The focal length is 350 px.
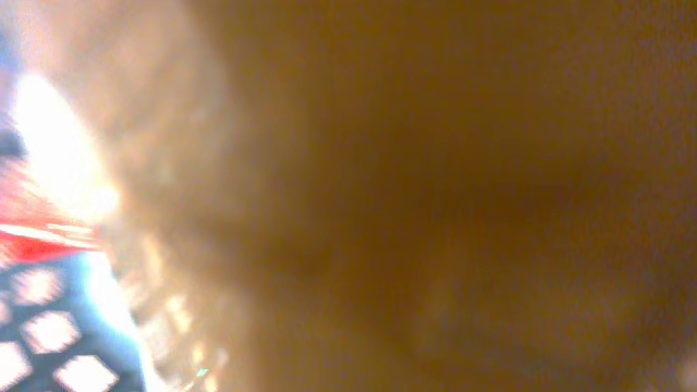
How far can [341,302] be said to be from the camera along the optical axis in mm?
154
